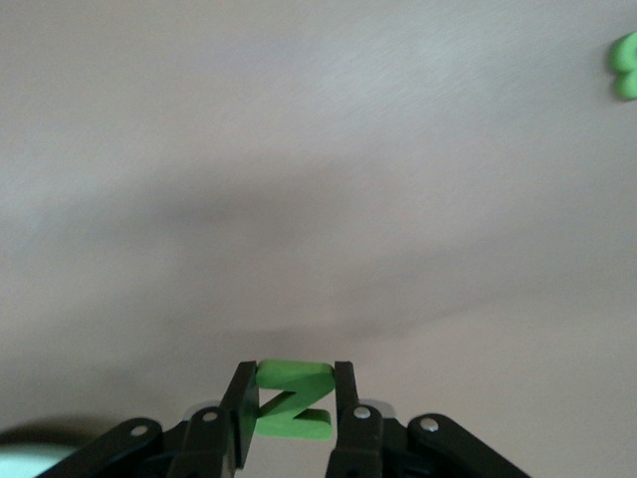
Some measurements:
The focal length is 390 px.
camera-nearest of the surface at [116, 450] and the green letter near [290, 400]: The surface at [116, 450].
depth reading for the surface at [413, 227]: 0.207 metres.
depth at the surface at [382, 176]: 0.200 metres.
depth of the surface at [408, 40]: 0.184 metres.
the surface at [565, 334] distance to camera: 0.224 metres.
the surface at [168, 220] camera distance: 0.203 metres.
